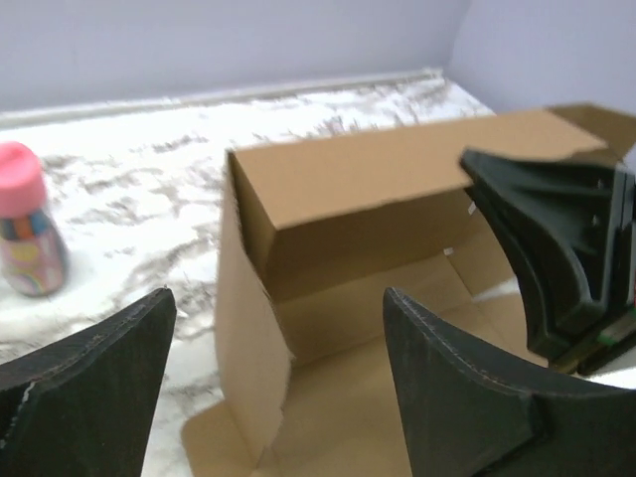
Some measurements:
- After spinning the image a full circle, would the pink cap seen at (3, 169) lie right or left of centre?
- left
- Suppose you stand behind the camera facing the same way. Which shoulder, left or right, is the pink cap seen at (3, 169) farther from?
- right
